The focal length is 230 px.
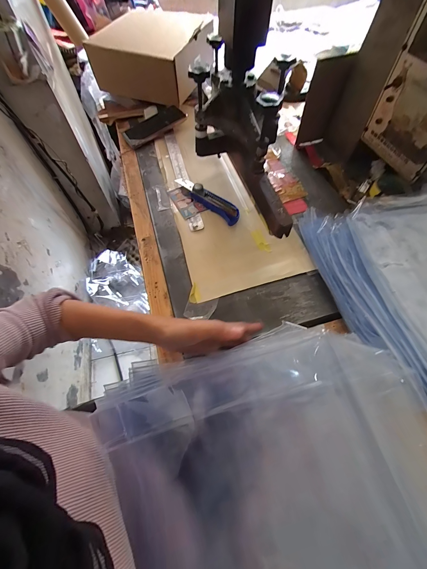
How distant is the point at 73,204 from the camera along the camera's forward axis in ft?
4.293

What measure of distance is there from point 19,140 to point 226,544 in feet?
4.369

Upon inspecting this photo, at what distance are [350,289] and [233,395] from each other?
0.233 m

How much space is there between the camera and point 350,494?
0.222 metres

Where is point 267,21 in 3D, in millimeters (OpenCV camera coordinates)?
(69, -338, 300)

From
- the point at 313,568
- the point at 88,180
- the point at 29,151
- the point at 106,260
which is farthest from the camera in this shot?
the point at 106,260

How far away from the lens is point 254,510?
9.57 inches

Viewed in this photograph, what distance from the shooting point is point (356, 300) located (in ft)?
1.117

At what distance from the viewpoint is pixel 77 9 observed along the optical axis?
1.099m

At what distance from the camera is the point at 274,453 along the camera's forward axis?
0.836ft

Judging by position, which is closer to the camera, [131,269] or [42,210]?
[42,210]

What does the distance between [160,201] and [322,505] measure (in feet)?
1.709

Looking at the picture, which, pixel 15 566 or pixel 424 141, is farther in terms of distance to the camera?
pixel 424 141

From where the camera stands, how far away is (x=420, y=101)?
353mm

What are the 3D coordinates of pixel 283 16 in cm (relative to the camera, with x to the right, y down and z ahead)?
(30.2, -115.9, 101.1)

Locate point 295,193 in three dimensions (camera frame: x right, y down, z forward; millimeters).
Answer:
(177, -196, 504)

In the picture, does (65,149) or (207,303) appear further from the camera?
(65,149)

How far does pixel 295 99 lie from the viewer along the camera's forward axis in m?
0.680

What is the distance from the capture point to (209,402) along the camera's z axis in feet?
0.895

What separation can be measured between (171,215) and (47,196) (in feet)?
3.080

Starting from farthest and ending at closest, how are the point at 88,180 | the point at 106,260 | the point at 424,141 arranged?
the point at 106,260, the point at 88,180, the point at 424,141

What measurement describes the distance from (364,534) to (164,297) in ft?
1.137

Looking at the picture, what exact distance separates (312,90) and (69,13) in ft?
4.618
